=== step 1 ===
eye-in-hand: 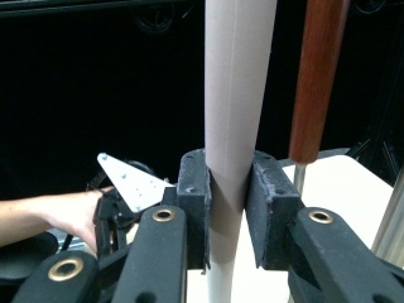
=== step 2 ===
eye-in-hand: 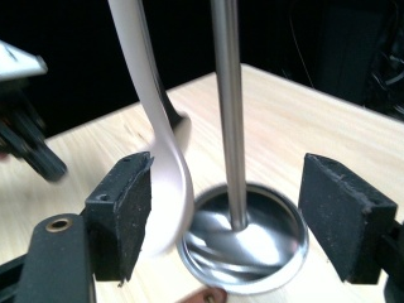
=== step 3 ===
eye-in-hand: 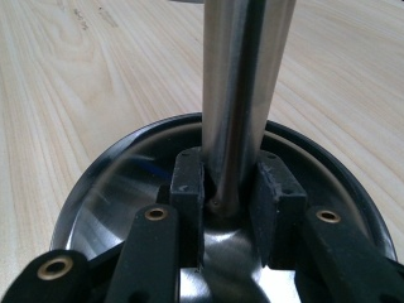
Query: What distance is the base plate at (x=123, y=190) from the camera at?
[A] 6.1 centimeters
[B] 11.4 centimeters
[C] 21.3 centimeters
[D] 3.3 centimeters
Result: [B]
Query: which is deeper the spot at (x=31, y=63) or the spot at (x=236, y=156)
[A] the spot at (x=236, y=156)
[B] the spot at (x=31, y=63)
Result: [B]
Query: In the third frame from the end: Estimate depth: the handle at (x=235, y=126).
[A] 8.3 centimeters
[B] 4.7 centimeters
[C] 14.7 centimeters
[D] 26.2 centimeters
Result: [A]
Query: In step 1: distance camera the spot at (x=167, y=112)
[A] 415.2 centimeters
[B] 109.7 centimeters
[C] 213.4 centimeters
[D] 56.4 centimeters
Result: [B]
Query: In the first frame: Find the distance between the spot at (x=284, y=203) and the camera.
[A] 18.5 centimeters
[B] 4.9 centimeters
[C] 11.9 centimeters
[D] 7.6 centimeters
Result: [D]
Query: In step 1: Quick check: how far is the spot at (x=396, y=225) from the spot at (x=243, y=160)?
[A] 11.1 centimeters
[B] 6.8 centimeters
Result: [A]
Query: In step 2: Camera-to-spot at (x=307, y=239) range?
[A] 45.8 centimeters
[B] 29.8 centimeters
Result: [B]
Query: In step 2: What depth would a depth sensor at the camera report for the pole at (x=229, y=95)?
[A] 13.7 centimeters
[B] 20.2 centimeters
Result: [B]
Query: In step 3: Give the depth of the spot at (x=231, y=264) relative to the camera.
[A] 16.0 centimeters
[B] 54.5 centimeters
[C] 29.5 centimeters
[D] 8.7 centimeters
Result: [D]
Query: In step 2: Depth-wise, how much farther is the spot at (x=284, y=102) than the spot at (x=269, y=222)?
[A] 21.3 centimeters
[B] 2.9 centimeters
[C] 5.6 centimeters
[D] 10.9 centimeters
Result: [A]
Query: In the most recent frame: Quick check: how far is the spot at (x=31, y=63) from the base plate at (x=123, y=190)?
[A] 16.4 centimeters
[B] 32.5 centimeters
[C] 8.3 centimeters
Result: [A]
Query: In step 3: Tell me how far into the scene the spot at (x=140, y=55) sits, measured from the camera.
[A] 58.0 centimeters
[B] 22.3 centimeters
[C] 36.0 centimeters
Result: [B]
